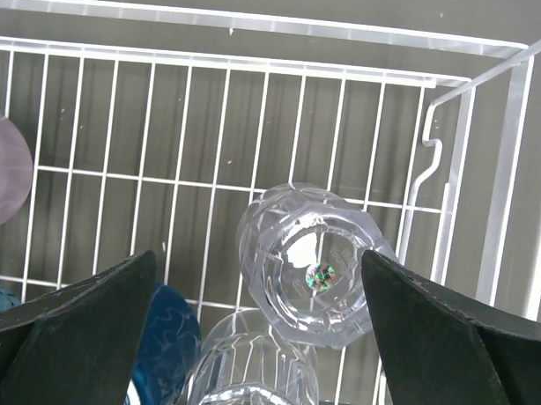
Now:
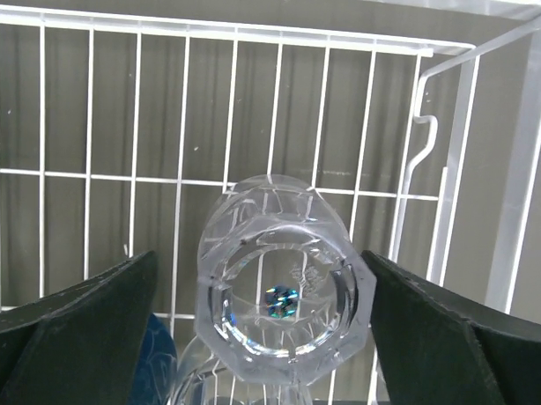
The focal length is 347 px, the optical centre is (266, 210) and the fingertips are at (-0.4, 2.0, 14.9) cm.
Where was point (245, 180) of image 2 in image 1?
[272, 188]
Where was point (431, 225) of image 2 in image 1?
[435, 236]
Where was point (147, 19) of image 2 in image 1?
[197, 55]
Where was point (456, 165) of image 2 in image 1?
[456, 182]
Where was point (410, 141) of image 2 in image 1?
[414, 161]
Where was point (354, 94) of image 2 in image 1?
[369, 120]
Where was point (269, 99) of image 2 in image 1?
[293, 122]
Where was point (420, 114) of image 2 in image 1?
[429, 138]
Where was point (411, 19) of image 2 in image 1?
[419, 58]
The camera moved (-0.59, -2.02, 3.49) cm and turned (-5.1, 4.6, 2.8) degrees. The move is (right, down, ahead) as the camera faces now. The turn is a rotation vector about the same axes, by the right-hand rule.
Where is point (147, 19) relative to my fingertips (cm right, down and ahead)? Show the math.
Same point in image 1: (197, 55)
Lens distortion: small
Corrected for the turn = (197, 55) rotated by (5.1, -4.6, -2.8) degrees = (155, 17)
Shift in x = 155 − 147 = 8 px, too small to triangulate
Estimated depth ≈ 19.2 cm
Right of the camera ≈ -6.7 cm
Down from the camera ≈ -10.7 cm
Offset = (right, down, depth) − fingertips = (-6.7, -10.7, 19.2) − (-0.4, 2.0, 14.9) = (-6.3, -12.7, 4.3) cm
Is that point where the fingertips would close? no
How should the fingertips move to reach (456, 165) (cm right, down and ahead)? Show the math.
Same point in image 1: (456, 182)
Lens distortion: small
Corrected for the turn = (456, 182) rotated by (5.1, -4.6, -2.8) degrees = (421, 144)
Shift in x = 421 − 456 = -35 px
Pixels from centre = 421 − 266 = 155 px
Depth = (focal length × move right − pixels from centre × move ahead) / shift = (347 × (-0.59) − 155 × 3.49) / (-35) = (-204.73 − 540.95) / (-35) = -745.68 / (-35) = 21.3 cm
Right of the camera = (x − centre x) × depth / focal length = (456 − 266) × 21.3 / 347 = 11.7 cm
Down from the camera = (y − centre y) × depth / focal length = (165 − 210) × 21.3 / 347 = -2.8 cm
Offset = (right, down, depth) − fingertips = (11.7, -2.8, 21.3) − (-0.4, 2.0, 14.9) = (12.1, -4.8, 6.4) cm
Is that point where the fingertips would close? no
